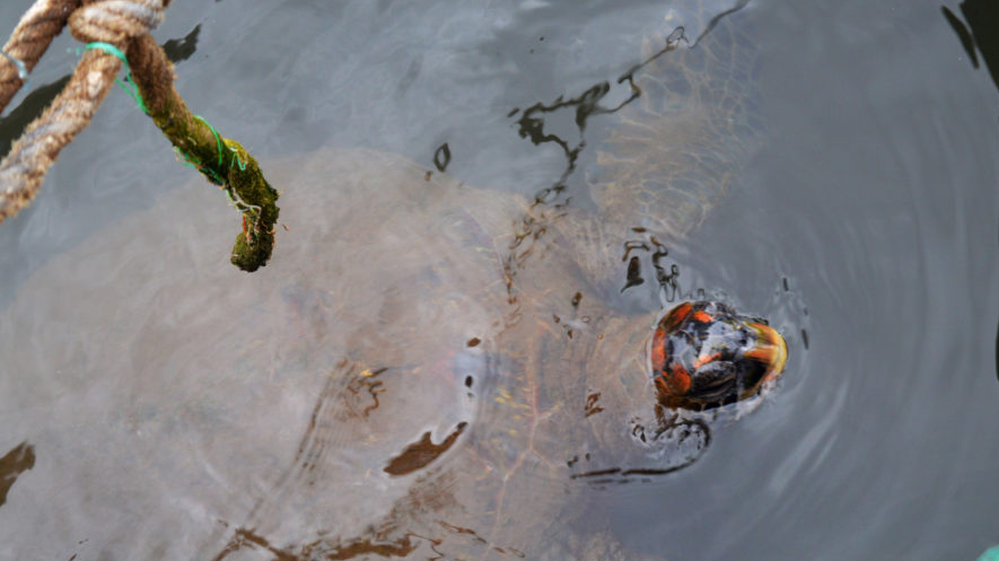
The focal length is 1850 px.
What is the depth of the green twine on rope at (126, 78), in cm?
142.3
